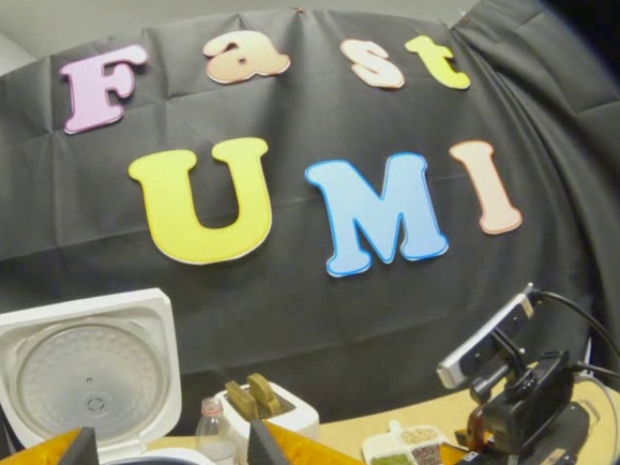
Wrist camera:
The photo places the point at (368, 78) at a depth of 101 centimetres.
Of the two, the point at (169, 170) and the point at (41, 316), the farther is the point at (169, 170).
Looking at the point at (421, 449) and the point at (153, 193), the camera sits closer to the point at (421, 449).
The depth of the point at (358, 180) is 92 centimetres.
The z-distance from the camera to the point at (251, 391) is 60 centimetres.
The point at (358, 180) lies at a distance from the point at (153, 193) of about 54 centimetres.
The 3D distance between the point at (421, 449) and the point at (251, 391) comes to 39 centimetres.
